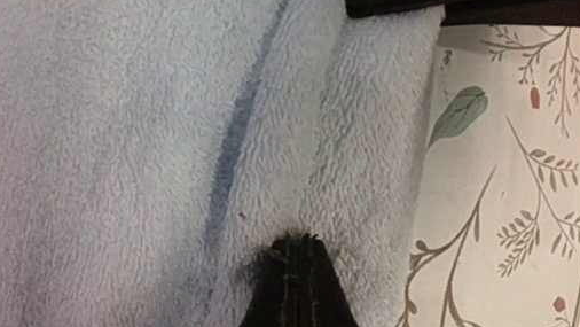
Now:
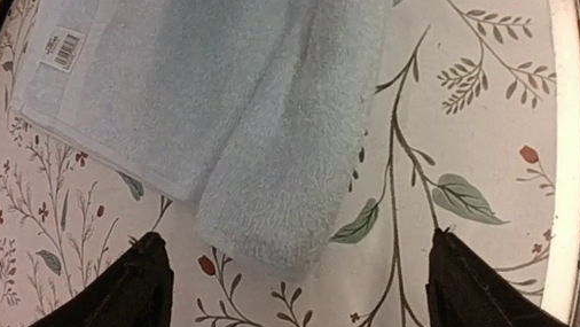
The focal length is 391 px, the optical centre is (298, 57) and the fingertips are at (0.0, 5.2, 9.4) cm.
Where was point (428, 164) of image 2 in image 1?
out of view
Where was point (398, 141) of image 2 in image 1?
[450, 315]
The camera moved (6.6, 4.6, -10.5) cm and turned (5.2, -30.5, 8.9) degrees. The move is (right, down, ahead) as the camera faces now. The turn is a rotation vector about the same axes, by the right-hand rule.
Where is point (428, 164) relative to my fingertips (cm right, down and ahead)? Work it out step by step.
Same point in image 1: out of view, so can't triangulate
Depth ≈ 15.1 cm
Right of the camera ≈ 5.4 cm
Down from the camera ≈ 4.4 cm
From the fingertips = (right, down, depth) − fingertips = (5.4, 4.4, 15.1) − (0.0, 5.2, 9.4) = (5.4, -0.8, 5.7) cm
Between the fingers? no
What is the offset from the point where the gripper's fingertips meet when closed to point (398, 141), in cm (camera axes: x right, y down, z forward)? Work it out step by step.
Same point in image 1: (450, 315)
Lens distortion: too large to triangulate
Depth ≈ 15.9 cm
Right of the camera ≈ 4.2 cm
Down from the camera ≈ 3.6 cm
From the fingertips = (right, down, depth) − fingertips = (4.2, 3.6, 15.9) − (0.0, 5.2, 9.4) = (4.2, -1.6, 6.5) cm
Between the fingers? no
